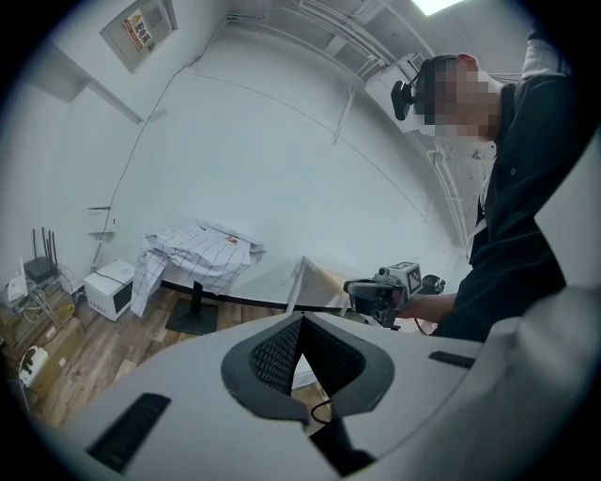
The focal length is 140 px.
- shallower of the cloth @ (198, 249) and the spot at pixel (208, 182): The cloth @ (198, 249)
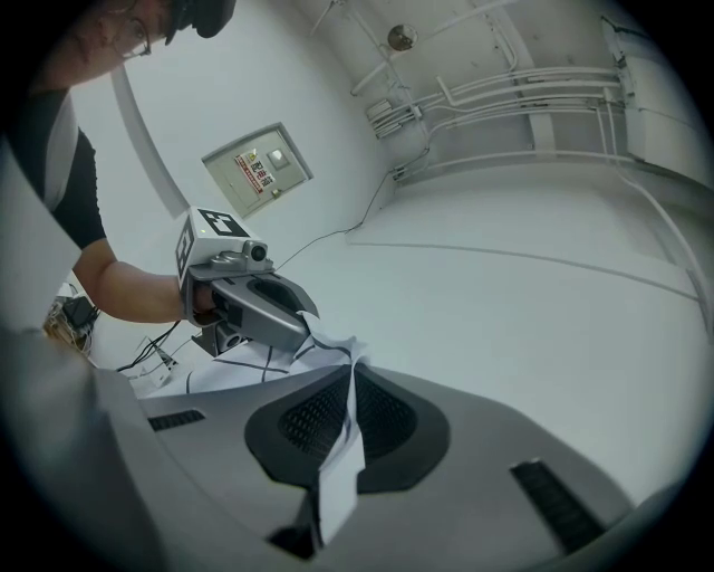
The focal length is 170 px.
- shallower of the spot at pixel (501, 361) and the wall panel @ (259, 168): The spot at pixel (501, 361)
